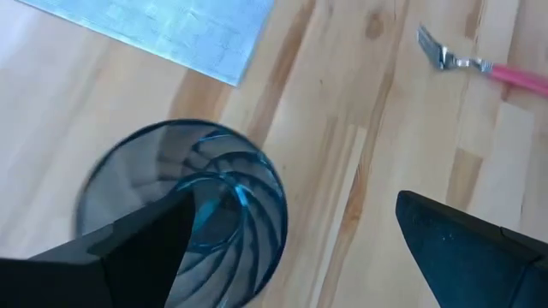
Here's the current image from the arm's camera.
Q1. Depth of the spot at pixel [35, 172] from the viewer in centimetres? Round it. Leave out the unit.
A1. 21

Q2. Determine whether the spot at pixel [314, 212] or the spot at pixel [378, 56] is closer to the camera.
A2. spot at pixel [314, 212]

Q3. Which is farther out, the spot at pixel [532, 97] or the spot at pixel [374, 219]?
A3. spot at pixel [532, 97]

Q4. closest to cam between the spot at pixel [495, 50] and the spot at pixel [139, 176]?
A4. spot at pixel [139, 176]

Q5. What distance is there between the spot at pixel [314, 212] and the spot at pixel [139, 176] in centimetres? Round it. Leave out the unit.
A5. 15

